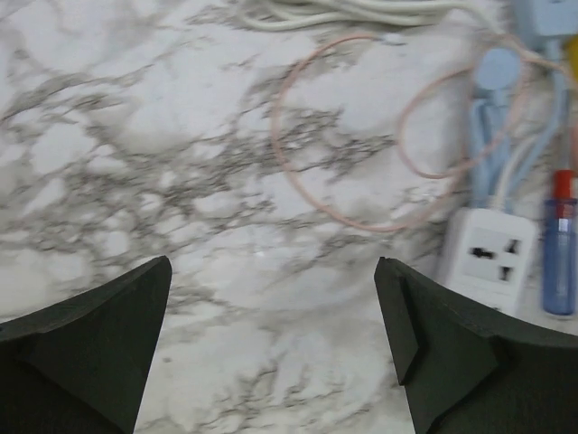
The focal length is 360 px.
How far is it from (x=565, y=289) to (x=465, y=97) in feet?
0.60

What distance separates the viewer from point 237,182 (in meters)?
0.30

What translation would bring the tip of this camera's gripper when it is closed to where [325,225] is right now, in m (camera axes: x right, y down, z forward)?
(0.035, -0.015, 0.153)

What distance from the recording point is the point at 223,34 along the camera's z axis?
320mm

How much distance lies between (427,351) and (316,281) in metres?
0.20

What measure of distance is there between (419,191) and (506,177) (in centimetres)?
7.0

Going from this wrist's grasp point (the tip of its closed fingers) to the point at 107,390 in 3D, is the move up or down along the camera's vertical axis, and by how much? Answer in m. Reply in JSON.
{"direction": "down", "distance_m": 0.029}

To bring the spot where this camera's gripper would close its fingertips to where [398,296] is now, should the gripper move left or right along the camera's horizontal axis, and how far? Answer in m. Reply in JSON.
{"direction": "right", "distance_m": 0.045}

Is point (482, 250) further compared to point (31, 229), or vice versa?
point (31, 229)

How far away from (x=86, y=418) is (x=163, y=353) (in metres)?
0.21

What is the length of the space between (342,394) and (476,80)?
27.7cm

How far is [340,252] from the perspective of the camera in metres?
0.30

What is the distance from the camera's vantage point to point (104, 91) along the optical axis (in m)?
0.31

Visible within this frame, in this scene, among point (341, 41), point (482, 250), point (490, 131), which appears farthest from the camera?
point (341, 41)

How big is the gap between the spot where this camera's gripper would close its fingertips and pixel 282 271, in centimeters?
15.0

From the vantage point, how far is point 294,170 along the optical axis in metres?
0.31

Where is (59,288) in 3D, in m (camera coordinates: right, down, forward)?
(-0.194, 0.056, 0.292)

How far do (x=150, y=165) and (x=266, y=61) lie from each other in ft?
0.46

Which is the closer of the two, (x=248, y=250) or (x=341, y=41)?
(x=248, y=250)

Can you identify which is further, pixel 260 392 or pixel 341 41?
pixel 341 41

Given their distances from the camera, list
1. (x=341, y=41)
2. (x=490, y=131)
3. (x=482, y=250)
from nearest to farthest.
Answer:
(x=482, y=250) < (x=490, y=131) < (x=341, y=41)

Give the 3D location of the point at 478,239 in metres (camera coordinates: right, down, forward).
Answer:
(0.131, 0.012, 0.247)

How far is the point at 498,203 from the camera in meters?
0.28

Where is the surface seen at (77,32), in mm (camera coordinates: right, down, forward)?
(-195, -172, 317)

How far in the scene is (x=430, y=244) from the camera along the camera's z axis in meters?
0.30

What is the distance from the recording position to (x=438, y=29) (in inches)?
12.78

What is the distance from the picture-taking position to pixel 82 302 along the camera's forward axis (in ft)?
0.32
